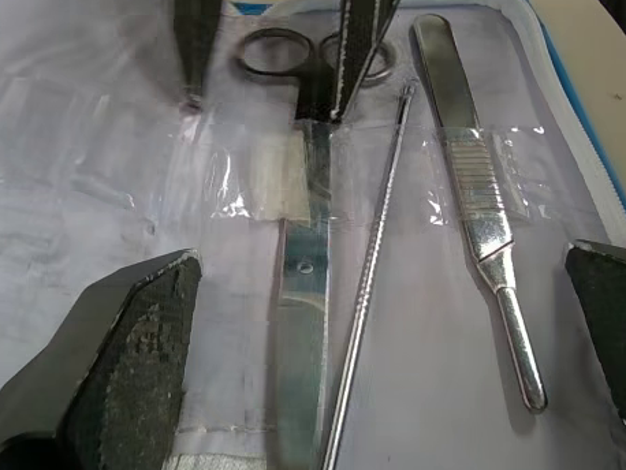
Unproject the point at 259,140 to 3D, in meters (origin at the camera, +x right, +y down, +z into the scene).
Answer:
(-0.012, -0.022, 0.124)

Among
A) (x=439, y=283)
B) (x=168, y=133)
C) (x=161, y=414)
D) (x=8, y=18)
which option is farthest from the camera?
(x=8, y=18)

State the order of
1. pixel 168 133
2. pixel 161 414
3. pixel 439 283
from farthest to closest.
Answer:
pixel 168 133 > pixel 439 283 > pixel 161 414

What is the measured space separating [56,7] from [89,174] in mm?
72

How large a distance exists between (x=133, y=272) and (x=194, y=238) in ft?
0.09

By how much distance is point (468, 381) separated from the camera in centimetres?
8.9

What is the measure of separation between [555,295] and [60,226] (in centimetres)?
9.3

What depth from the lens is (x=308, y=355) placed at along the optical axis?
0.301ft

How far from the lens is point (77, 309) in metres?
0.07

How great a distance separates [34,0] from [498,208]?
0.14 metres

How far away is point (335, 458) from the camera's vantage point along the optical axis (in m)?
0.08

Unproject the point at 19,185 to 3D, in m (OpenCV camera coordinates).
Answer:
(-0.057, -0.010, 0.107)

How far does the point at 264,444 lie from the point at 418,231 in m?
0.05

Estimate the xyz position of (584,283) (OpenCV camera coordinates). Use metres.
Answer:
(0.047, 0.008, 0.091)

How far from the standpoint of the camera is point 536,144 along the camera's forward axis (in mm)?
123

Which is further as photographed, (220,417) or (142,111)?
(142,111)

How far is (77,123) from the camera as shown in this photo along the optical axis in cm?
12.3

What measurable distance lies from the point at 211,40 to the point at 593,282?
10.4cm

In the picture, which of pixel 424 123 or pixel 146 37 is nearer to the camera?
pixel 424 123

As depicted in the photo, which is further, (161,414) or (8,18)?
(8,18)

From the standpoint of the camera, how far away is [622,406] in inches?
3.22

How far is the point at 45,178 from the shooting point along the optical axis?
110 mm

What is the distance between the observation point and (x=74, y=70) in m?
0.14
